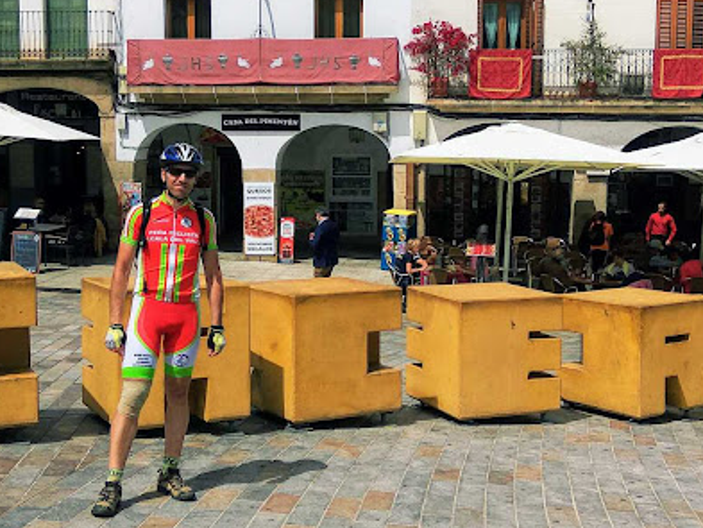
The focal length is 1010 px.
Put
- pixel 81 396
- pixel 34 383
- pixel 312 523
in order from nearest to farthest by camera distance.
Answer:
pixel 312 523 < pixel 34 383 < pixel 81 396

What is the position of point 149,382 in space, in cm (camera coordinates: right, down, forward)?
(-113, 66, 566)

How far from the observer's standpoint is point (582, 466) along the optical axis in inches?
273

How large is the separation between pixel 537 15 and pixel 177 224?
17953 millimetres

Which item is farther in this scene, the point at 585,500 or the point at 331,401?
the point at 331,401

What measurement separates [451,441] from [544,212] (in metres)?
16.6

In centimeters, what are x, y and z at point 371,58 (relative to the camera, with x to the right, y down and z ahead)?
(42, -445, 2184)

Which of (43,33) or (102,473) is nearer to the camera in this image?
(102,473)

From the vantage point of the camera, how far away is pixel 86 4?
22893 millimetres

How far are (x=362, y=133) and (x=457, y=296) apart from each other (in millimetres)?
17815

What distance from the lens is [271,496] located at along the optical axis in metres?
5.92

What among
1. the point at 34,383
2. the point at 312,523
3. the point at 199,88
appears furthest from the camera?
the point at 199,88

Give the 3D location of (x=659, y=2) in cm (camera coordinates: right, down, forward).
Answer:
(669, -568, 2203)

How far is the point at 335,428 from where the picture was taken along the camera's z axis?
25.2 feet

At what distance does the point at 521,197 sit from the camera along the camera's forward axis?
23.6 meters

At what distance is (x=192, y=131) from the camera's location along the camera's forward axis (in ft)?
84.9

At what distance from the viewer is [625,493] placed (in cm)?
636

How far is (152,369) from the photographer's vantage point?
571 cm

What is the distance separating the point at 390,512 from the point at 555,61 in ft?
58.9

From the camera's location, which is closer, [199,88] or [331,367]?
[331,367]

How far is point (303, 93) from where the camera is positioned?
22.1 meters

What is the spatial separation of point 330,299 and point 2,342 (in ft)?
7.84

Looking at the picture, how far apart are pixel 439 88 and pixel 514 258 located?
5202mm
